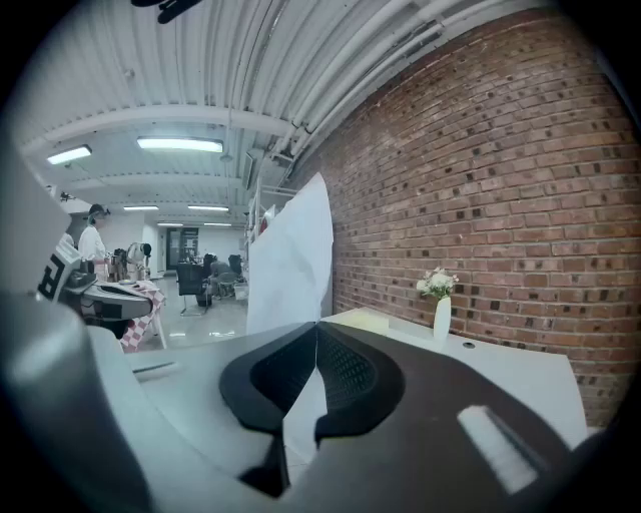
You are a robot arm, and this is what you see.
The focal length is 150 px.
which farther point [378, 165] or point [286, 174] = point [286, 174]
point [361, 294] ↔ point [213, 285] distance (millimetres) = 3810
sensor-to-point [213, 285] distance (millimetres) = 3380
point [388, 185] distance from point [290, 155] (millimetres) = 1674
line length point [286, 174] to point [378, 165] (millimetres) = 1886
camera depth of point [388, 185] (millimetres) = 939
